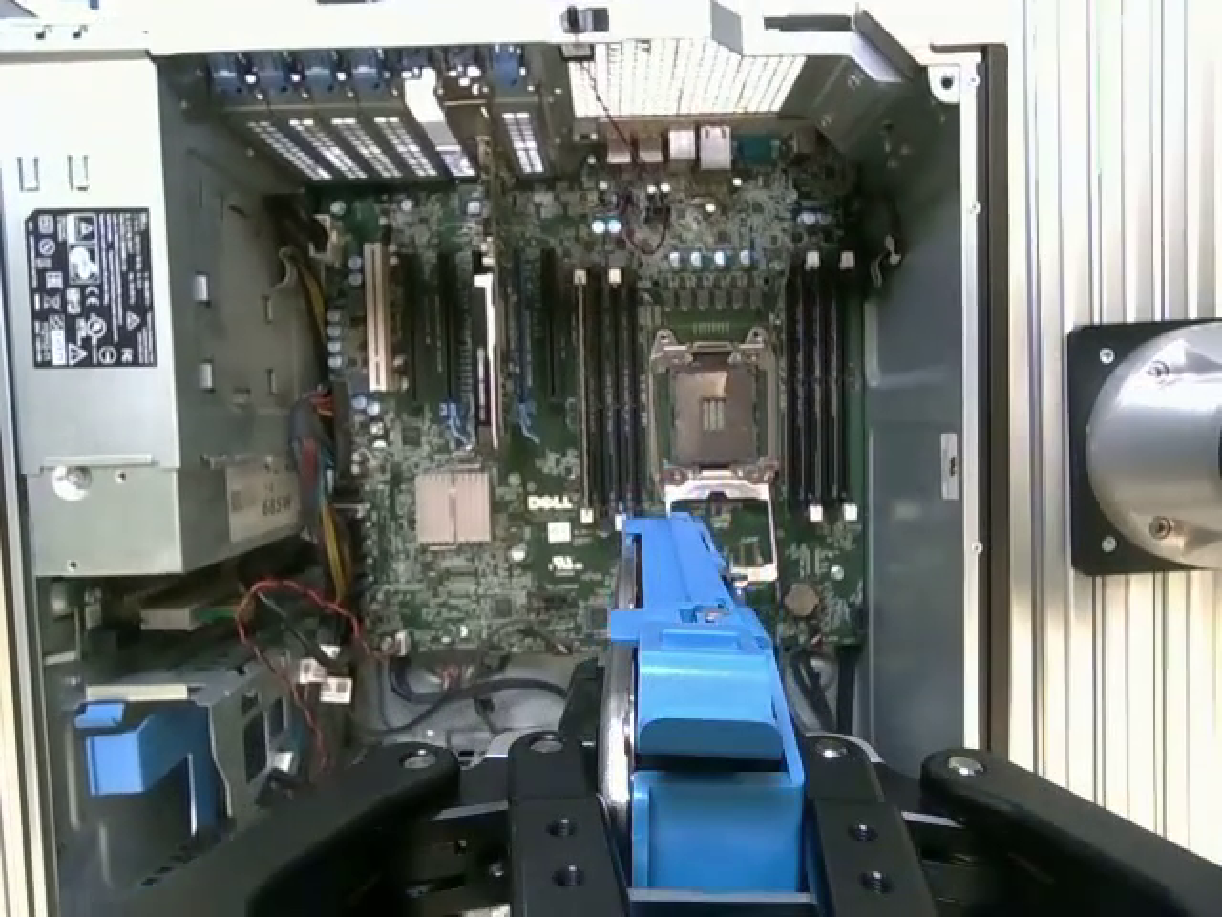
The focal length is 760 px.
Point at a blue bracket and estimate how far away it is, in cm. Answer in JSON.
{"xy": [715, 830], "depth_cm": 9.9}
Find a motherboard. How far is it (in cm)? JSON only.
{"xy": [600, 344], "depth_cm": 45.4}
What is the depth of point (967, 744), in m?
0.32
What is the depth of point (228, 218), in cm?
35.8
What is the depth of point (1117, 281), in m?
0.48
